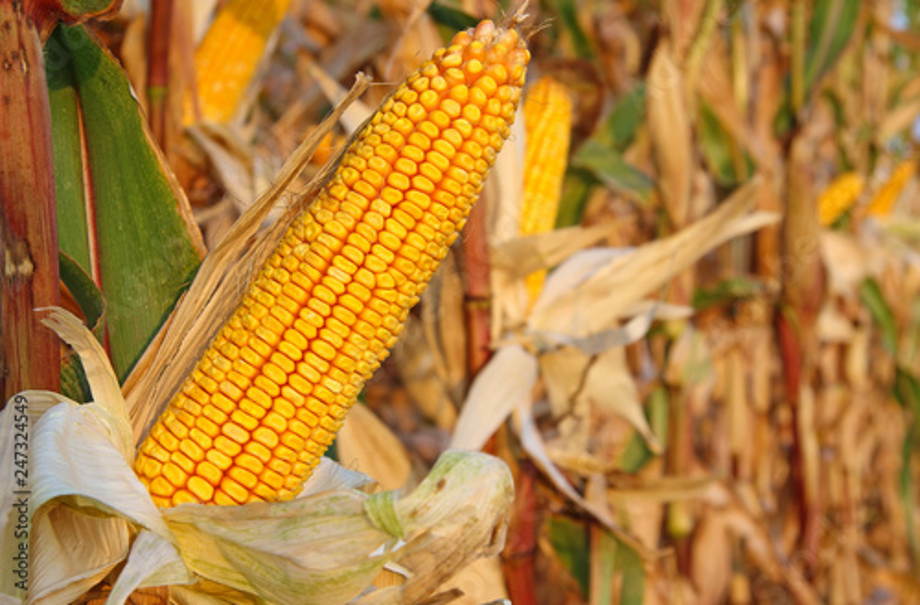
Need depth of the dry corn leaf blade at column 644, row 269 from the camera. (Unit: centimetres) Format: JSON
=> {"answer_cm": 66.9}
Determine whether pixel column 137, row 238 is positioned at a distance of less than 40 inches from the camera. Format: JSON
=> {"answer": true}
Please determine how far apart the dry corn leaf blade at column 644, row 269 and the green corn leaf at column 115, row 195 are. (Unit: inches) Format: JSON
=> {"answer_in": 11.7}
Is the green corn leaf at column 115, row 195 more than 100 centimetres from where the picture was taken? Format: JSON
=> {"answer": false}
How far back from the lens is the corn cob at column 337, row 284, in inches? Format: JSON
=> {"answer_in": 17.3}
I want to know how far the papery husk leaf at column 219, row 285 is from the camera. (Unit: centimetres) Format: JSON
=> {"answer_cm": 46.0}
